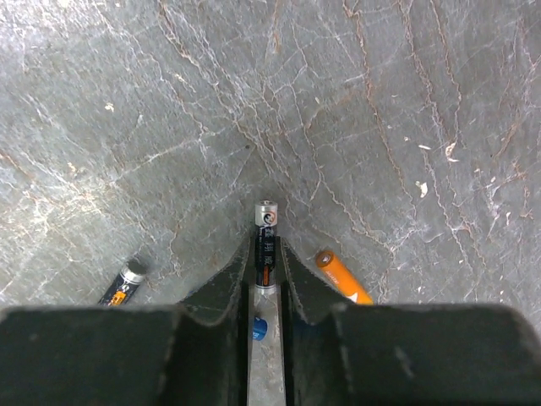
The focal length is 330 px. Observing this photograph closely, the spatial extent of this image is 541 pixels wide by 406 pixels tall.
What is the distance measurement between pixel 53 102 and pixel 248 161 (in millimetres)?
73

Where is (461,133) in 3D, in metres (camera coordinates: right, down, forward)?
(0.103, -0.038, 0.175)

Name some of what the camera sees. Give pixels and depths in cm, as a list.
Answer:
- dark grey battery (267, 233): 14.4 cm

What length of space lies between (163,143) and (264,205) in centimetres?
4.8

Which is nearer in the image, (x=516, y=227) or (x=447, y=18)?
(x=447, y=18)

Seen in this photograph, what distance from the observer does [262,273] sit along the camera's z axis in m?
0.149

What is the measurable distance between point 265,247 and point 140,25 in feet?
0.317

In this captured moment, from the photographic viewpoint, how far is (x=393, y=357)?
0.103ft

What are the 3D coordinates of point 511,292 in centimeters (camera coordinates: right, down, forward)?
(17.4, 6.3, 23.4)

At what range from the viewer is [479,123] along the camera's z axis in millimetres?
177

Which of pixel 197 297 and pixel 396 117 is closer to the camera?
pixel 197 297

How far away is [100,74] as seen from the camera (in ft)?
0.376

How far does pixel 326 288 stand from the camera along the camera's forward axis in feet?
0.293

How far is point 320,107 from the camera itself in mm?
145

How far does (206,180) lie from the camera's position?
13.8cm

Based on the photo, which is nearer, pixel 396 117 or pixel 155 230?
pixel 155 230

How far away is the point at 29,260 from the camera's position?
125 millimetres

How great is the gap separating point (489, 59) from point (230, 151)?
0.142 metres
